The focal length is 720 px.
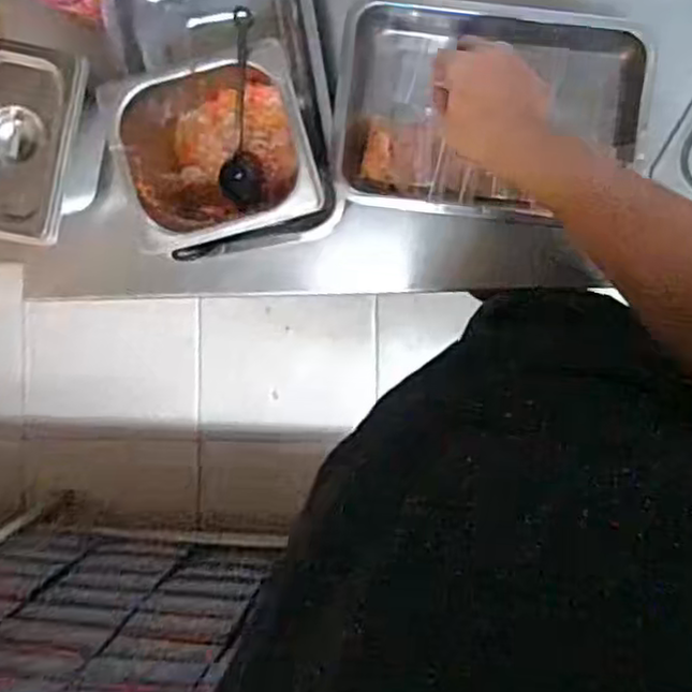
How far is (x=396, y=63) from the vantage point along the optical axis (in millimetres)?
708

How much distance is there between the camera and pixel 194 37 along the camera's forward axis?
0.736 meters

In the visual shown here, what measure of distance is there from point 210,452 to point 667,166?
1.310 m

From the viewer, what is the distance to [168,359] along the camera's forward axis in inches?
68.70

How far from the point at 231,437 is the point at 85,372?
0.361 m

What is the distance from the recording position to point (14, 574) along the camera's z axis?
1.534 meters

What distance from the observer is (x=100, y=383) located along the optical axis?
5.973ft

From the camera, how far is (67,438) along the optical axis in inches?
72.82

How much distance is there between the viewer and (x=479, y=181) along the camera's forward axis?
26.18 inches

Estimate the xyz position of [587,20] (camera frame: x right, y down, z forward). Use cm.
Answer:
(24.0, -32.6, 65.0)

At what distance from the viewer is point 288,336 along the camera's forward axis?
169.0 cm

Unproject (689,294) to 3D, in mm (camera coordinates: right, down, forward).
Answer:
(222, -31, 436)

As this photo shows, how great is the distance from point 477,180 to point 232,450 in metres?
1.213

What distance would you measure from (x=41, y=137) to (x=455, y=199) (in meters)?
0.388

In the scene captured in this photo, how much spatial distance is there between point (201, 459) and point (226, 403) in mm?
132

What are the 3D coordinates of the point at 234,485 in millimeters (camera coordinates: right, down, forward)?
(-225, 289, 1755)

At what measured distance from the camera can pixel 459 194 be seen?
67.7 centimetres

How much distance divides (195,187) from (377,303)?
881 mm
